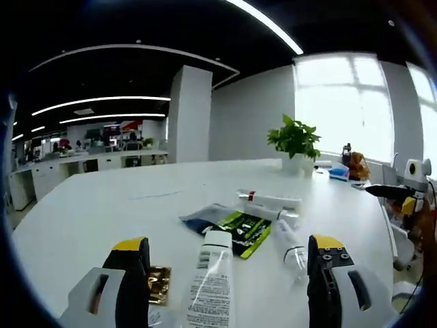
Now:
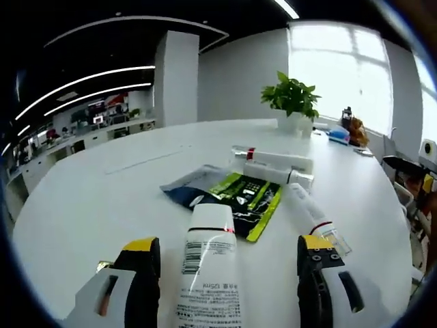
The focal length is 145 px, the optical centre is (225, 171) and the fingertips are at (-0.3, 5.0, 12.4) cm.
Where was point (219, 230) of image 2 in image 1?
[222, 246]
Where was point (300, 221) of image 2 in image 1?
[279, 246]
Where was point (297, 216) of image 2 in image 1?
[278, 242]
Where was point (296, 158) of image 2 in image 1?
[287, 200]
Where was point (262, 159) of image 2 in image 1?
[260, 201]
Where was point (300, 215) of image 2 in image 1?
[280, 242]
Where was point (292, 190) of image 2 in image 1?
[277, 225]
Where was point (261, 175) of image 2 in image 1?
[257, 214]
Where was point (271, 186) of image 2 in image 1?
[264, 222]
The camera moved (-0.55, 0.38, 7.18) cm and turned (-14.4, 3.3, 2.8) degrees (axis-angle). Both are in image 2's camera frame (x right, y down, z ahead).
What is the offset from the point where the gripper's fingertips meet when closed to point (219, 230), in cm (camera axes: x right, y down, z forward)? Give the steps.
In image 1: (222, 246)
Lens distortion: too large to triangulate
Depth by eye ≈ 10.5 cm
Right of the camera ≈ -0.5 cm
Down from the camera ≈ 4.5 cm
Offset = (right, down, depth) - fingertips = (-0.5, 4.5, 10.5) - (-0.3, 5.0, 12.4) = (-0.2, -0.5, -1.9) cm
Between the fingers? yes
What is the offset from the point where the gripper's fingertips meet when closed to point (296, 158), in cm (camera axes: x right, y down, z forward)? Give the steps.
In image 1: (287, 200)
Lens distortion: small
Corrected for the turn = (287, 200) rotated by (14.4, -3.3, -2.8) degrees = (277, 160)
Parallax in x = 277 - 296 = -19 px
Pixels from centre = 277 - 225 = 52 px
Depth = (focal length × move right - pixels from centre × move ahead) / parallax = (145 × (-0.55) - 52 × 7.18) / (-19) = (-79.75 - 373.36) / (-19) = -453.11 / (-19) = 23.8 cm
Right of the camera ≈ 12.9 cm
Down from the camera ≈ -2.4 cm
Offset = (right, down, depth) - fingertips = (12.9, -2.4, 23.8) - (-0.3, 5.0, 12.4) = (13.2, -7.4, 11.4) cm
Between the fingers? no
